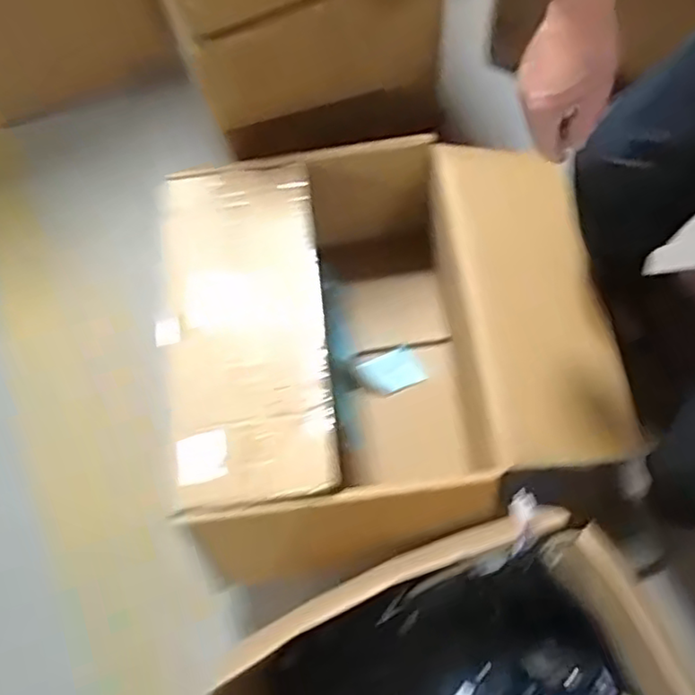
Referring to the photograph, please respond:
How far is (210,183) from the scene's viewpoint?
1.004 m

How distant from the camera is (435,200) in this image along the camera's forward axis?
1.104 meters

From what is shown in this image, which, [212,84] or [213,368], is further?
[212,84]

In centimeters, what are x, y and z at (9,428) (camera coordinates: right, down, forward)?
(-59.0, 14.1, 115.3)

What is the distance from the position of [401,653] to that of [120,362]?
677 millimetres

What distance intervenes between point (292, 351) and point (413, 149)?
38.9cm

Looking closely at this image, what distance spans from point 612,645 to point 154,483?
805 millimetres

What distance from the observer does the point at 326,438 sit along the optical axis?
84.3cm

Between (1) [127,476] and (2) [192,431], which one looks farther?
(1) [127,476]

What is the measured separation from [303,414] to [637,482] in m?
0.549

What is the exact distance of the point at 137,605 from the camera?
1137 mm

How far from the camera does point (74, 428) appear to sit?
3.840 feet

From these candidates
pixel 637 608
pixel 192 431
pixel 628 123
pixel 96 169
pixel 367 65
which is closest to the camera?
pixel 628 123

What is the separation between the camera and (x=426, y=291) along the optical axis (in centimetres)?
120.8

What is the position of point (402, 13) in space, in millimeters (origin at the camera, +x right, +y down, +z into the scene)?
(92, -558, 1086)

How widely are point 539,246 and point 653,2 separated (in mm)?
661

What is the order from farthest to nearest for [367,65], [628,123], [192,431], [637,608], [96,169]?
[96,169] > [367,65] > [637,608] > [192,431] > [628,123]

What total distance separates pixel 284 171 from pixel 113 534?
0.708 metres

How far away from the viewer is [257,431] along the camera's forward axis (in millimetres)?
850

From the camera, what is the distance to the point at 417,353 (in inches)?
45.92

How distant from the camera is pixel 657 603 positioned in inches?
38.79

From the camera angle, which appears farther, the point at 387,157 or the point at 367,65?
the point at 367,65

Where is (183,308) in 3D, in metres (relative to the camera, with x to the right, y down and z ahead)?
(-0.233, -0.056, 0.933)
